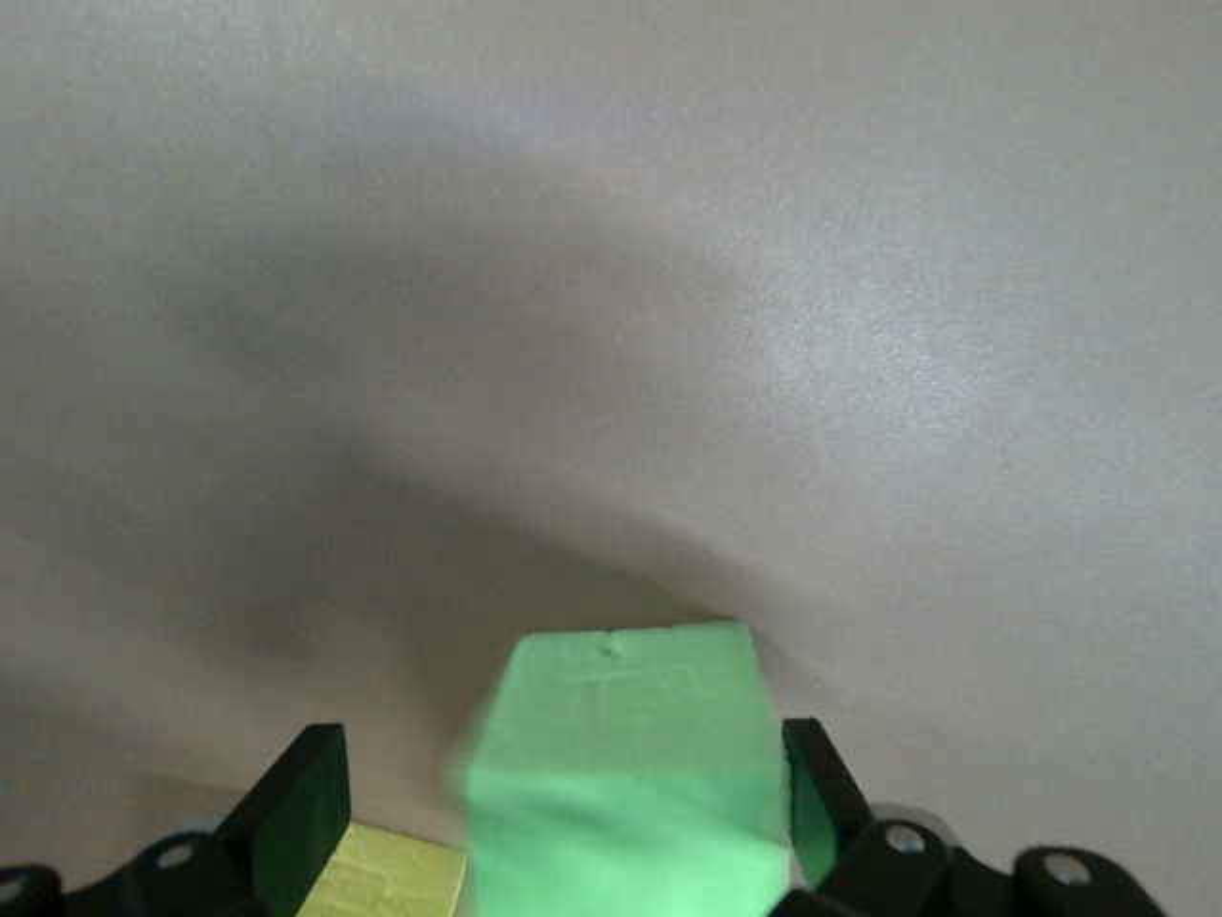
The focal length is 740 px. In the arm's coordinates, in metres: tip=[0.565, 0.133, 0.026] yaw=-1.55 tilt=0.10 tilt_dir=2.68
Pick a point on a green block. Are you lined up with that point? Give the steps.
Green block: pixel (621, 767)
Spot straight below the gripper: (566, 730)
Error right in the image ≈ 0.013 m
Error up in the image ≈ 0.012 m, ignoring height (the point only appears below the landing spot because of the viewpoint)
Image right, in the arm's axes = (cos(yaw), sin(yaw)) = (cos(-1.55), sin(-1.55)) = (0.021, -1.000)
Image up, in the arm's axes = (-sin(yaw), cos(yaw)) = (1.000, 0.021)
Move = error right × image right + error up × image up = 0.013 × (0.021, -1.000) + 0.012 × (1.000, 0.021) = (0.012, -0.013) m
New position = tip + move = (0.565, 0.133) + (0.012, -0.013) = (0.577, 0.120) m
Distance to move = √(0.012² + (-0.013)²) = 0.018 m
Lined up (within 0.02 m)? 0.018 < 0.02, so yes
